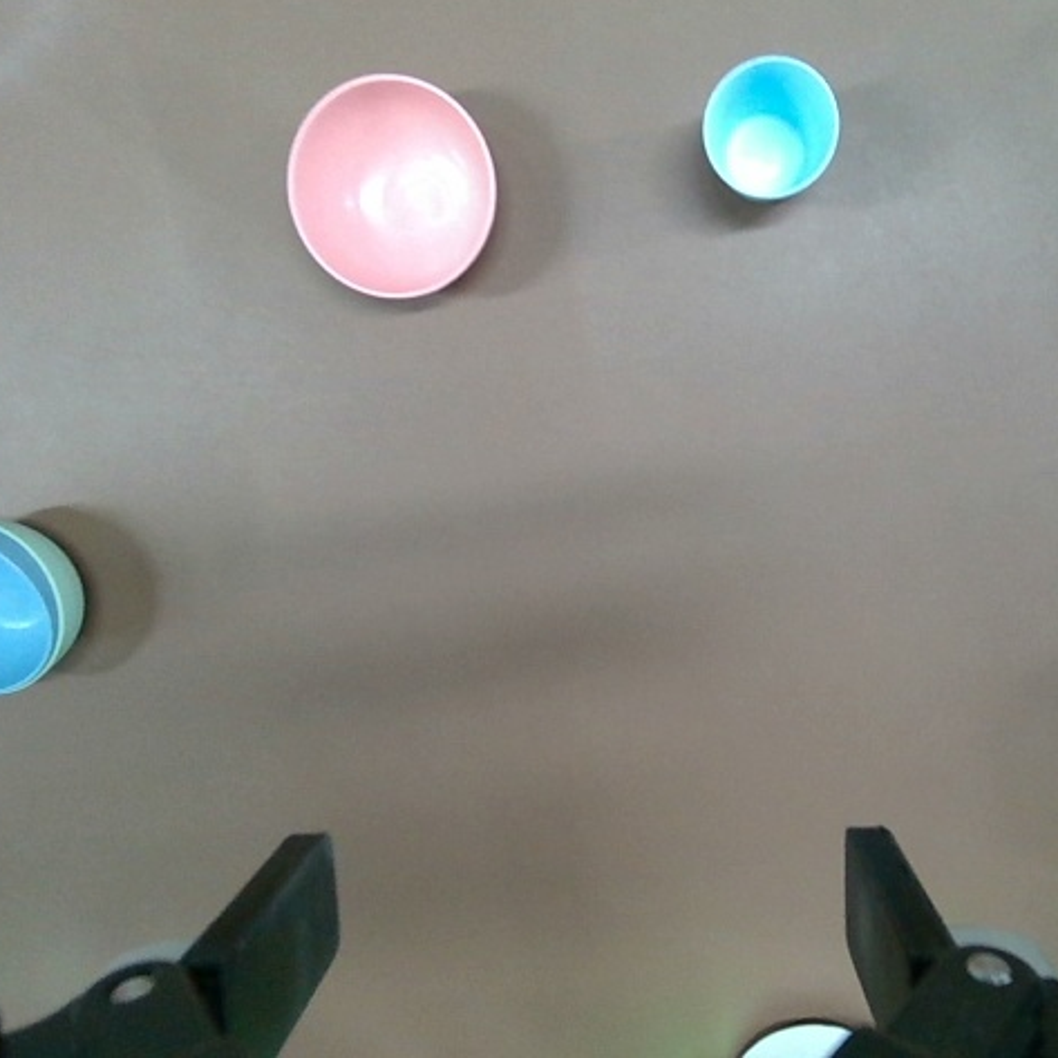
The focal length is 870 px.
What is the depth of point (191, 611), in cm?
67.5
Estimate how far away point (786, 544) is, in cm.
62.2
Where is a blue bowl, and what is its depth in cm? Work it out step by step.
Position in the image: (772, 117)
Edge pixels: (770, 57), (770, 200)
Span in the image = 200 - 57 = 143 px
Real span: about 8.6 cm
Depth = focal length * real span / span in the image = 870 * 8.6 / 143 = 52.3 cm
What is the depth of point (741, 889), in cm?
68.2
